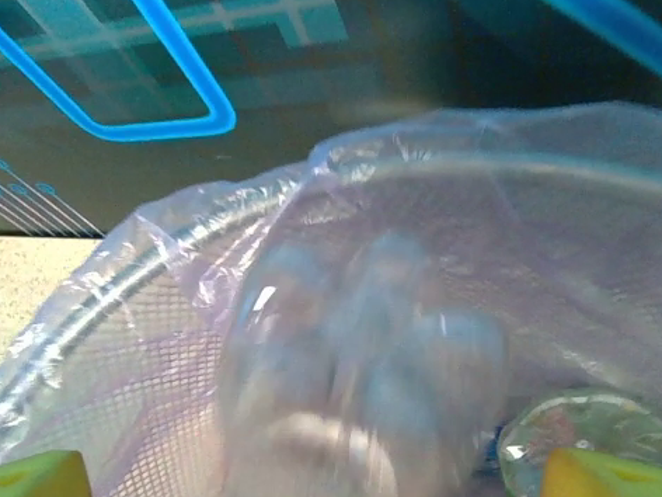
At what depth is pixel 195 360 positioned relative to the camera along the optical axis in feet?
0.558

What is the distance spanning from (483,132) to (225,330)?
0.303 ft

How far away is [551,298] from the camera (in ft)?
0.533

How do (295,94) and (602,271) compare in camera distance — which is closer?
(602,271)

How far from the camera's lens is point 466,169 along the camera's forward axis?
0.130 m

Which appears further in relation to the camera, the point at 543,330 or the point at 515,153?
the point at 543,330

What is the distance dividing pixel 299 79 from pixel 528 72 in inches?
4.71

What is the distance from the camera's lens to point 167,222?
0.148 metres

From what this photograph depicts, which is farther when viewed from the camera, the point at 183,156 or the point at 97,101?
the point at 183,156

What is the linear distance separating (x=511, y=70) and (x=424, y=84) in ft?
0.144

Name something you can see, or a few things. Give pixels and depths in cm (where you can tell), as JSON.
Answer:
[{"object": "blurred clear bottle", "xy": [347, 409]}, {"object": "bin", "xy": [108, 299], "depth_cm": 14.8}]

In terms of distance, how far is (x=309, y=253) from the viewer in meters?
0.152

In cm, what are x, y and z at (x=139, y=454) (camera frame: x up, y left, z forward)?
(-6.9, 6.4, 17.8)

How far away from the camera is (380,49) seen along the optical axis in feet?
0.922

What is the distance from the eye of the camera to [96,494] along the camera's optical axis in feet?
0.553

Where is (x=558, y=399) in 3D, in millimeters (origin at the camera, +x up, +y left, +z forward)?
(-57, -85, 206)

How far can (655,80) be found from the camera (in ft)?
0.877

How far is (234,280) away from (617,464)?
3.99 inches
